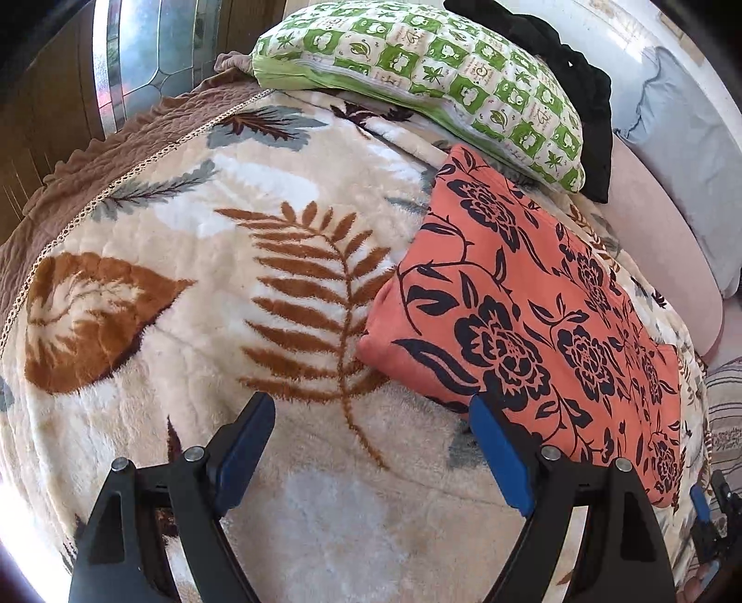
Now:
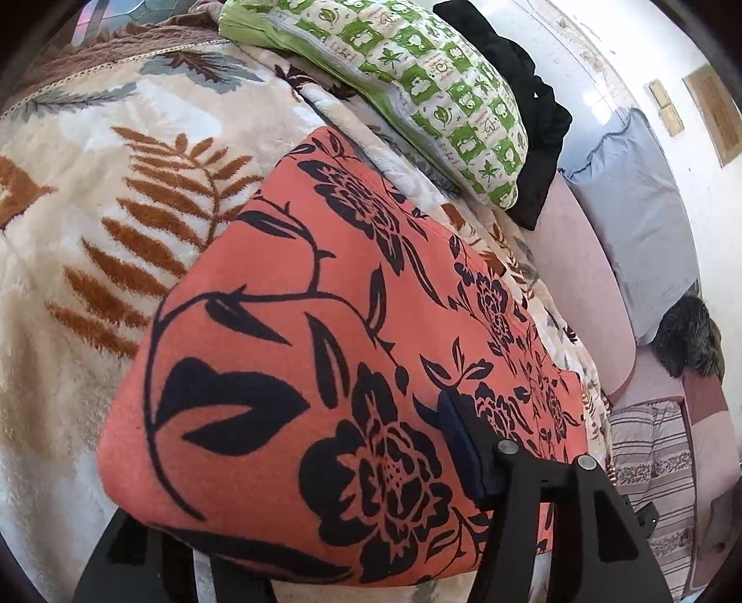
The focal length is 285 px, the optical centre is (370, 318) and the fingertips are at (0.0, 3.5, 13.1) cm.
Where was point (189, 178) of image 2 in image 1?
[313, 246]
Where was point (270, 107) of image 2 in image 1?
[347, 152]
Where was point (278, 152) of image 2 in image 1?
[374, 200]
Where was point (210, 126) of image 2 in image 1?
[305, 188]
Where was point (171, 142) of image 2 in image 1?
[279, 213]
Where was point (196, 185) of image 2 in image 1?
[322, 252]
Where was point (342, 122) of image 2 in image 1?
[415, 150]
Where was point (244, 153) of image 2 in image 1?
[348, 210]
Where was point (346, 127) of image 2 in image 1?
[420, 154]
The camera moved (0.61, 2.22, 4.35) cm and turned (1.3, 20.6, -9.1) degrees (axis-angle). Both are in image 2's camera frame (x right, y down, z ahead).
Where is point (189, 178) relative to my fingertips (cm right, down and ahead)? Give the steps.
Match in image 1: (313, 246)
Lens distortion: too large to triangulate
Depth by eye ≈ 12.1 cm
Right of the camera ≈ -10.1 cm
Down from the camera ≈ -7.8 cm
From the fingertips = (right, down, depth) - fingertips = (-10.1, -7.8, 12.1) - (0.0, 3.5, 13.1) = (-10.1, -11.3, -1.0) cm
Between the fingers? no
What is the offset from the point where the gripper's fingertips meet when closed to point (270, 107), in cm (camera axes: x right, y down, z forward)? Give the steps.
Match in image 1: (347, 152)
Lens distortion: too large to triangulate
Depth by eye ≈ 20.0 cm
Right of the camera ≈ -9.3 cm
Down from the camera ≈ -19.8 cm
From the fingertips = (right, down, depth) - fingertips = (-9.3, -19.8, 20.0) - (0.0, 3.5, 13.1) = (-9.3, -23.3, 6.9) cm
Between the fingers? no
